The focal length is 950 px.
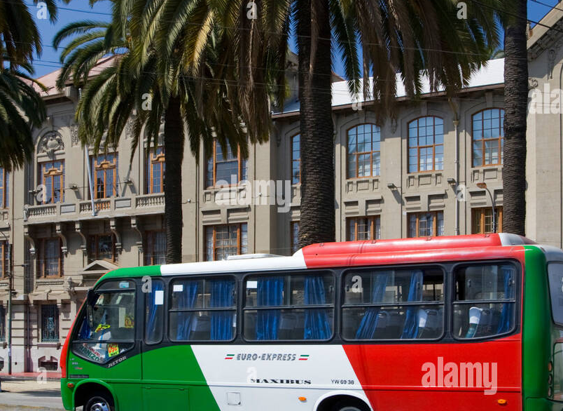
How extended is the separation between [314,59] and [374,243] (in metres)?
5.63

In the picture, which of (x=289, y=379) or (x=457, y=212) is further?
(x=457, y=212)

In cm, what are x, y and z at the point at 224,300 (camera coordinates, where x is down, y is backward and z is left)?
(162, -1612, 97)

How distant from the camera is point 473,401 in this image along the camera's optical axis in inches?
538

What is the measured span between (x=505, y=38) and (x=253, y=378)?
10004 millimetres

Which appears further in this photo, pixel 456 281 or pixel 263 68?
pixel 263 68

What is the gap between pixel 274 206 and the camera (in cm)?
4255

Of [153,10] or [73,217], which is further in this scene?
[73,217]

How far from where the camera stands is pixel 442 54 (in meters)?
19.8

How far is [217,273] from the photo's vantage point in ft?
53.3

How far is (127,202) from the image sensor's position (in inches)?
1796

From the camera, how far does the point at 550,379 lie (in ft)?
43.7

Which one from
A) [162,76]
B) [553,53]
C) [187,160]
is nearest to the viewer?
[162,76]

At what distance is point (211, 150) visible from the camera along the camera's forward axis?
29.1 m

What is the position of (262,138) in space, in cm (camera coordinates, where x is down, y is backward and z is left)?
(-156, -2226, 44)

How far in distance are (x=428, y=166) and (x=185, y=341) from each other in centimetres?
2460

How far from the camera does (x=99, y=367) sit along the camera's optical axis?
57.5 feet

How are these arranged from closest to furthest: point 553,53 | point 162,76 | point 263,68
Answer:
point 263,68
point 162,76
point 553,53

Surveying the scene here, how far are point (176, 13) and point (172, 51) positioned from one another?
8.47ft

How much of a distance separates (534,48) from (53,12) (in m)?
19.2

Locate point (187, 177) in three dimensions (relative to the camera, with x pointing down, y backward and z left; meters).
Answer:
(-1.34, -44.74, 4.45)

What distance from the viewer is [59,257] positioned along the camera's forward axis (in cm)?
4884

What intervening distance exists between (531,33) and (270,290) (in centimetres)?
2556
